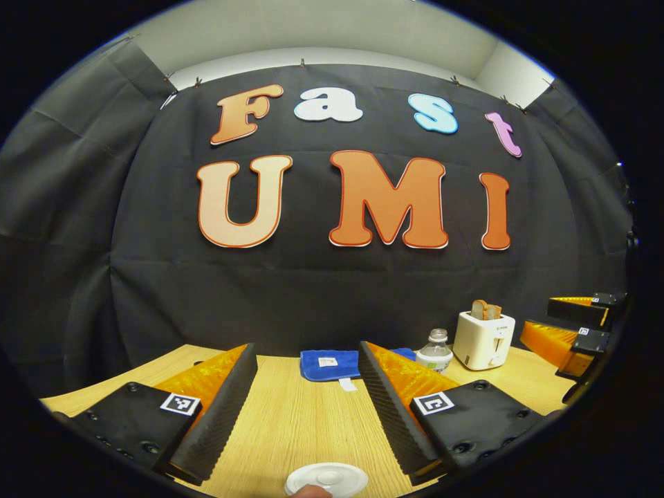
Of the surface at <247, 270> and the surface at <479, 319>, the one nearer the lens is the surface at <479, 319>.
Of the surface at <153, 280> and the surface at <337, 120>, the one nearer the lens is the surface at <153, 280>.
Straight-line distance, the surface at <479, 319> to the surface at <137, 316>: 108.1 cm.
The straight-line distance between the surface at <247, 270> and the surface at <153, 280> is 34.7 cm.
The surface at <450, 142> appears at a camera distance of 62.8 cm.
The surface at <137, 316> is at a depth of 51.3 cm.
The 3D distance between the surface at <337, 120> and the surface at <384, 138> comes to 17.7 cm.
